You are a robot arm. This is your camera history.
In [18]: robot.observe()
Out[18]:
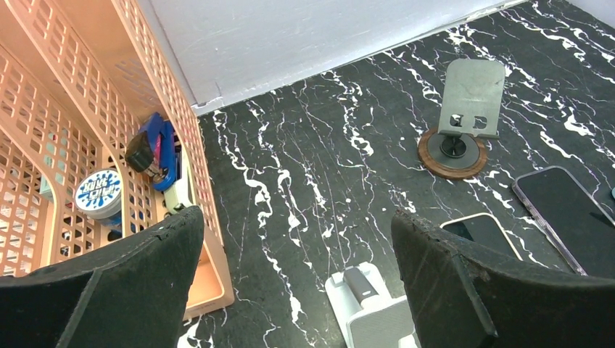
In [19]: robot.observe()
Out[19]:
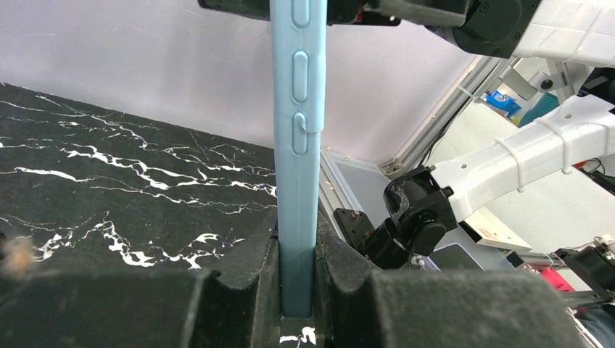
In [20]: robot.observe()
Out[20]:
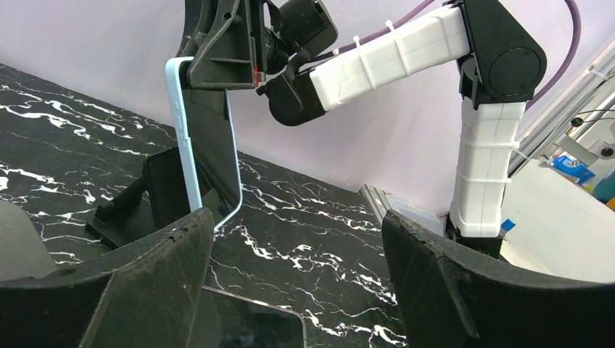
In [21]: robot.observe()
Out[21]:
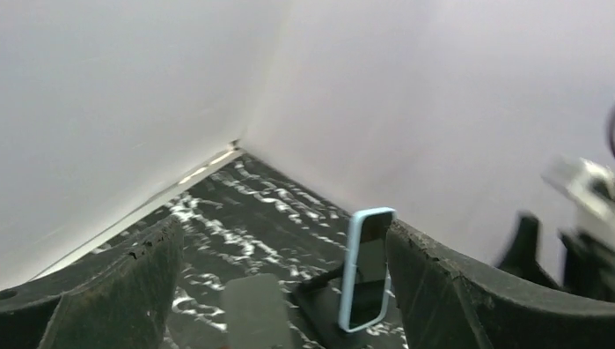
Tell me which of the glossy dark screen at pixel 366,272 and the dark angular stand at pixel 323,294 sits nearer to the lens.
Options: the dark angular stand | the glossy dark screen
the glossy dark screen
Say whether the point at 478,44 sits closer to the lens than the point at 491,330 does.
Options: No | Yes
No
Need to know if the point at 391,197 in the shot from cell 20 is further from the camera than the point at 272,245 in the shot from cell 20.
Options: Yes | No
Yes
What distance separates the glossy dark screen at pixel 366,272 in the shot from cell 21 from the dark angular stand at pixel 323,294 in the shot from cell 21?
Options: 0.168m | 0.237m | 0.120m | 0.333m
0.120m
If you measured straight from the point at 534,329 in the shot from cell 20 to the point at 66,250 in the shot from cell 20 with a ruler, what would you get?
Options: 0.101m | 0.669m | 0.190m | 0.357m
0.357m
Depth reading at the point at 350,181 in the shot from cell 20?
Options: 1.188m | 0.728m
0.728m
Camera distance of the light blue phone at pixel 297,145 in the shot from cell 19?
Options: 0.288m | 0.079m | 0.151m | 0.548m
0.079m
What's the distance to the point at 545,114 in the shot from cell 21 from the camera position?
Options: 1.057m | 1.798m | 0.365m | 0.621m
0.621m
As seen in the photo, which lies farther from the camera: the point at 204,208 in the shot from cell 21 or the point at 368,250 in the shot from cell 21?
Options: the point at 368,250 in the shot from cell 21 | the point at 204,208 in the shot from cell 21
the point at 204,208 in the shot from cell 21
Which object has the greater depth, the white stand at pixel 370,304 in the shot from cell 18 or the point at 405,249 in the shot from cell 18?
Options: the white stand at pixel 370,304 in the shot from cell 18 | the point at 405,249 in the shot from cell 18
the white stand at pixel 370,304 in the shot from cell 18
